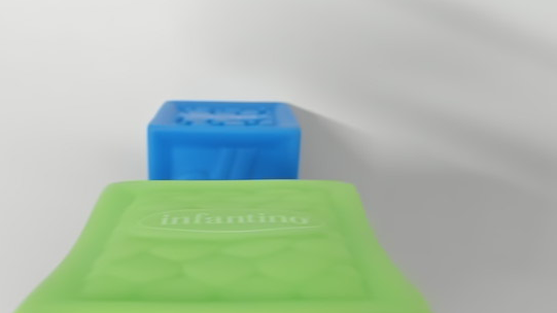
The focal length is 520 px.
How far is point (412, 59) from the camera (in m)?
0.219
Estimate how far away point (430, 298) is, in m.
0.250
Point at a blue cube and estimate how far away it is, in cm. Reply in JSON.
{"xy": [201, 140], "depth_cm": 17.8}
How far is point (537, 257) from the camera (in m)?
0.244
